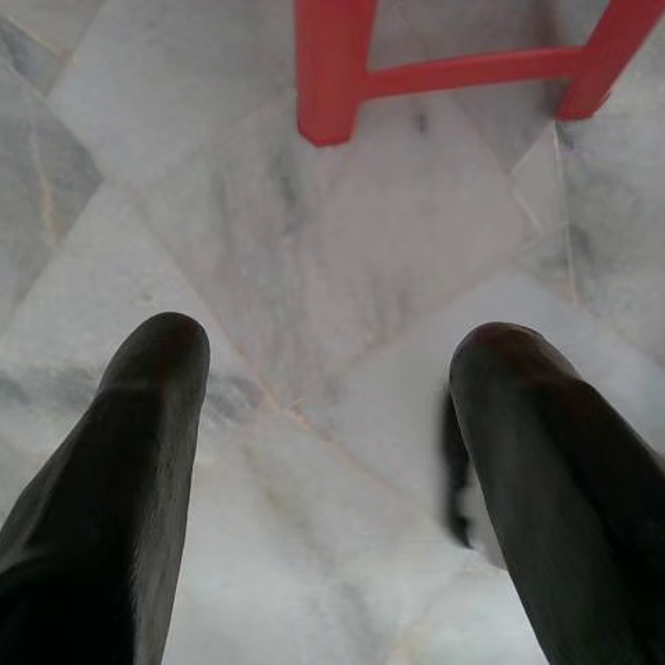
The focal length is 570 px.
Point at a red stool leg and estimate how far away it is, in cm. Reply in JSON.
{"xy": [334, 28], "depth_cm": 42.7}
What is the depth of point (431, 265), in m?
0.646
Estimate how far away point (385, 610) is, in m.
0.666
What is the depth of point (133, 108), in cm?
69.0
